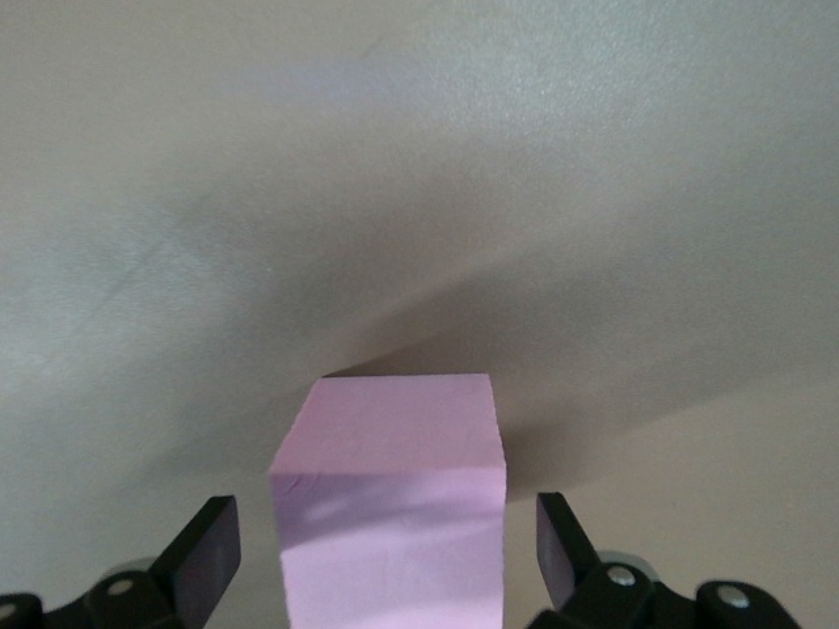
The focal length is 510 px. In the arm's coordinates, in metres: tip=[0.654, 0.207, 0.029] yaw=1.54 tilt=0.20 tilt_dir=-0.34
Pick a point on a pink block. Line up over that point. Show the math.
Pink block: at (388, 472)
Going straight down, the gripper lands at: (389, 501)
Error right in the image ≈ 0.004 m
Error up in the image ≈ 0.030 m
Image right, in the arm's axes = (cos(yaw), sin(yaw)) = (cos(1.54), sin(1.54)) = (0.031, 1.000)
Image up, in the arm's axes = (-sin(yaw), cos(yaw)) = (-1.000, 0.031)
Move = error right * image right + error up * image up = 0.004 * (0.031, 1.000) + 0.030 * (-1.000, 0.031) = (-0.030, 0.005) m
New position = tip + move = (0.654, 0.207) + (-0.030, 0.005) = (0.624, 0.212) m
Length of the move = sqrt((-0.030)^2 + 0.005^2) = 0.030 m
Already lined up (within 0.02 m)? 0.030 >= 0.02, so no
